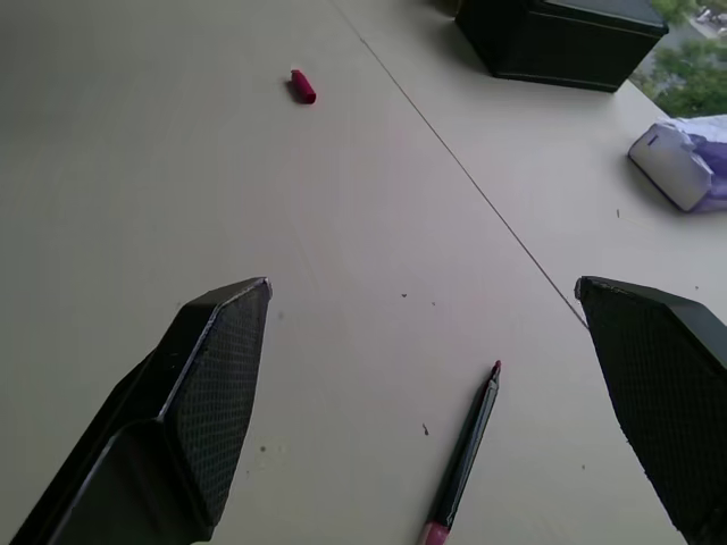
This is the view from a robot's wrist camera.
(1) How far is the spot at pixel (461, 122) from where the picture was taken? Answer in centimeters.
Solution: 44.2 centimeters, roughly.
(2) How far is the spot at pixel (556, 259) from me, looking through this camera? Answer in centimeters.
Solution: Close to 35.5 centimeters.
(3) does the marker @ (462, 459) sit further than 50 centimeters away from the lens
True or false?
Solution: false
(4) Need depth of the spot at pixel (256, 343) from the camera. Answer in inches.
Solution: Roughly 3.7 inches from the viewpoint.
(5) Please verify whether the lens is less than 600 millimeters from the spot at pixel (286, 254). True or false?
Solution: true
